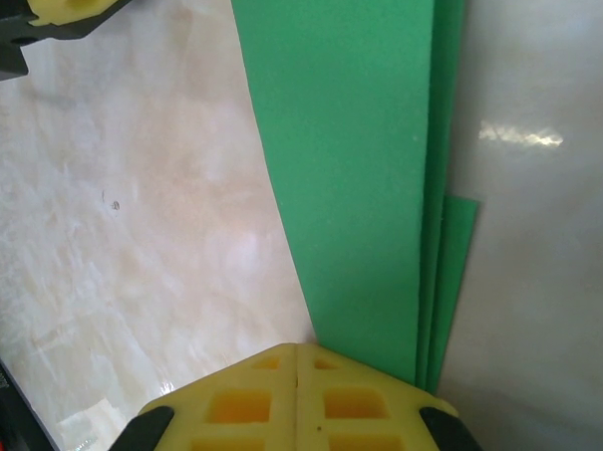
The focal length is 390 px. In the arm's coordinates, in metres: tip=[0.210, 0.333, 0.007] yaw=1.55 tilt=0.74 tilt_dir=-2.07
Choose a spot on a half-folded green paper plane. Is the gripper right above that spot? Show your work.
Half-folded green paper plane: at (357, 172)
Going straight down, the gripper lands at: (305, 360)
Gap right in the picture ≈ 0.017 m
Gap up in the picture ≈ 0.045 m
Picture right, in the arm's axes = (cos(yaw), sin(yaw)) = (cos(1.55), sin(1.55)) = (0.021, 1.000)
Picture up, in the arm's axes = (-sin(yaw), cos(yaw)) = (-1.000, 0.021)
Move = gap right × picture right + gap up × picture up = 0.017 × (0.021, 1.000) + 0.045 × (-1.000, 0.021) = (-0.045, 0.018) m
Goal = tip + move = (0.210, 0.333) + (-0.045, 0.018) = (0.165, 0.351) m
Distance to move = √((-0.045)² + 0.018²) = 0.048 m
Lined up (within 0.02 m)? 0.048 ≥ 0.02, so no
